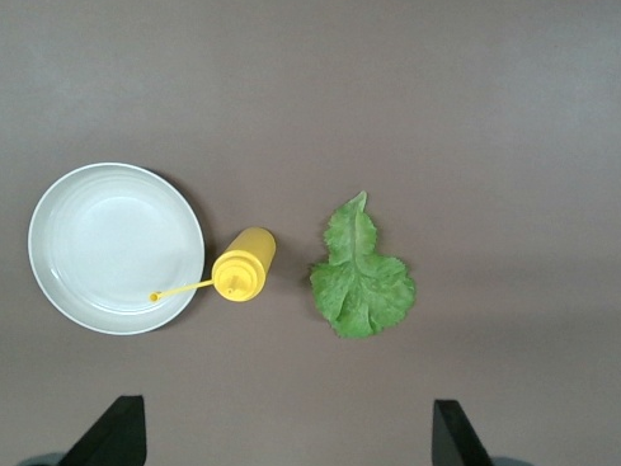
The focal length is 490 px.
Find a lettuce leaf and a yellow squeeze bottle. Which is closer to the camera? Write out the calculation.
Lettuce leaf: at (363, 287), depth ≈ 56.8 cm
Yellow squeeze bottle: at (241, 267), depth ≈ 43.0 cm
Comparison: 43.0 < 56.8
Closer to the camera: yellow squeeze bottle
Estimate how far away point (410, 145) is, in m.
0.562
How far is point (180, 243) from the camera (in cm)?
57.0
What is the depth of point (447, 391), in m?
0.610
